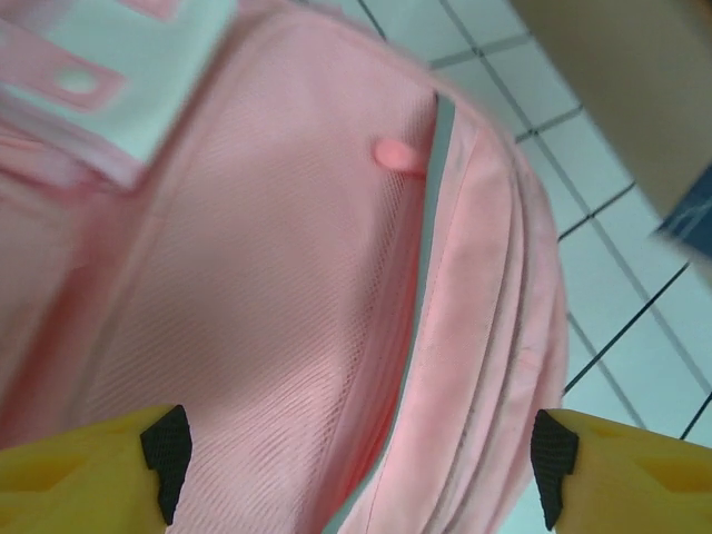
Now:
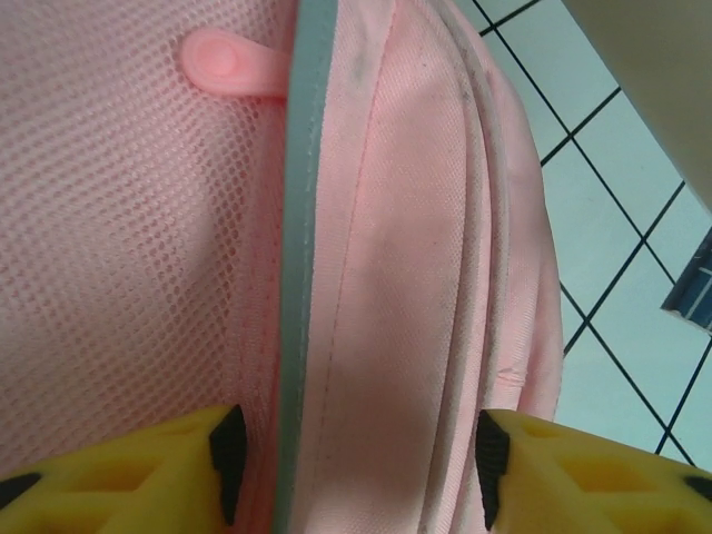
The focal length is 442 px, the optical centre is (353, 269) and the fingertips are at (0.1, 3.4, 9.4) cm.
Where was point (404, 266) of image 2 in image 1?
[470, 268]
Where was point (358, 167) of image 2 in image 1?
[452, 214]
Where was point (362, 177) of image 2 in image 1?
[453, 219]
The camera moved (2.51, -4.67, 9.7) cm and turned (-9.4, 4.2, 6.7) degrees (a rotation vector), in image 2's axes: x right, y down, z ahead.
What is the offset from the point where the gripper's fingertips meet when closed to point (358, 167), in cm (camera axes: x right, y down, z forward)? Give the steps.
Match in image 1: (452, 214)
Lens distortion: small
Corrected for the turn = (452, 214) rotated by (9.4, -4.2, -6.7) degrees = (410, 130)
Shift in x = 410 - 358 = 52 px
Pixels from centre = 410 - 353 = 57 px
Depth = (focal length · move right - pixels from centre · move ahead) / shift = (442 · 2.51 - 57 · 9.7) / 52 = (1109.42 - 552.9) / 52 = 556.52 / 52 = 10.7 cm
Right of the camera = (x - centre x) · depth / focal length = (358 - 353) · 10.7 / 442 = 0.1 cm
Down from the camera = (y - centre y) · depth / focal length = (167 - 269) · 10.7 / 442 = -2.5 cm
From the fingertips = (right, down, depth) - fingertips = (0.1, -2.5, 10.7) - (0.1, 3.4, 9.4) = (0.0, -5.9, 1.3) cm
Would the fingertips close on that exact spot? no
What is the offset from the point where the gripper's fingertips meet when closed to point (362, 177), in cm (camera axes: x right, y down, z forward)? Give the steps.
Match in image 1: (453, 219)
Lens distortion: small
Corrected for the turn = (453, 219) rotated by (9.4, -4.2, -6.7) degrees = (411, 135)
Shift in x = 411 - 362 = 49 px
Pixels from centre = 411 - 353 = 58 px
Depth = (focal length · move right - pixels from centre · move ahead) / shift = (442 · 2.51 - 58 · 9.7) / 49 = (1109.42 - 562.6) / 49 = 546.82 / 49 = 11.2 cm
Right of the camera = (x - centre x) · depth / focal length = (362 - 353) · 11.2 / 442 = 0.2 cm
Down from the camera = (y - centre y) · depth / focal length = (177 - 269) · 11.2 / 442 = -2.3 cm
From the fingertips = (right, down, depth) - fingertips = (0.2, -2.3, 11.2) - (0.1, 3.4, 9.4) = (0.1, -5.7, 1.8) cm
Would the fingertips close on that exact spot? no
